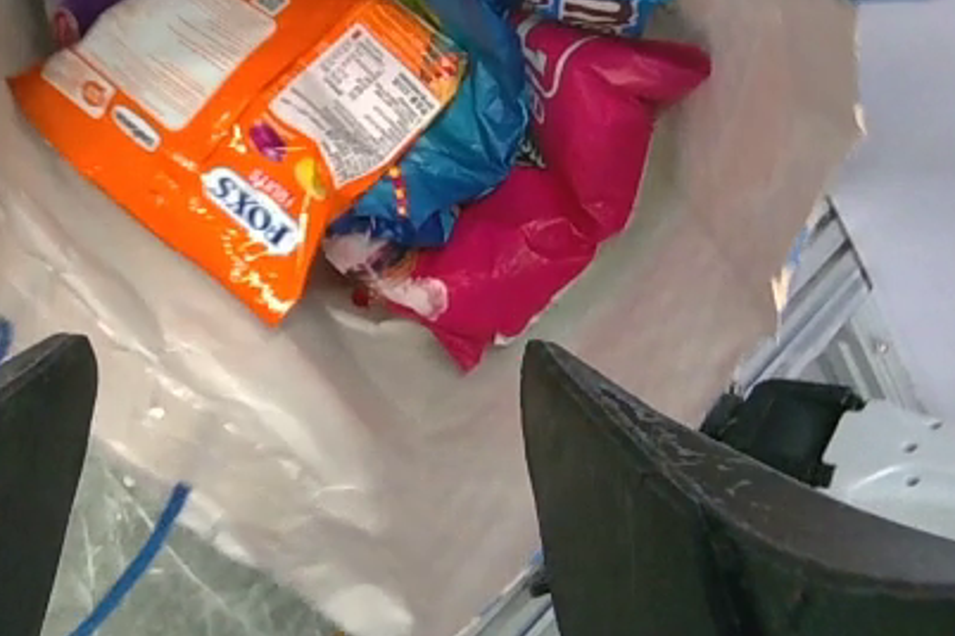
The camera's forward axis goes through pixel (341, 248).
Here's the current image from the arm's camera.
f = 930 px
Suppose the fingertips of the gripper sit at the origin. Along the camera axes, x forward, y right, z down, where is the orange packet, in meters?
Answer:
0.204, -0.045, -0.070
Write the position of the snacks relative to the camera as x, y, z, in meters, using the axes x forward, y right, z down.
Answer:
0.358, -0.026, -0.057
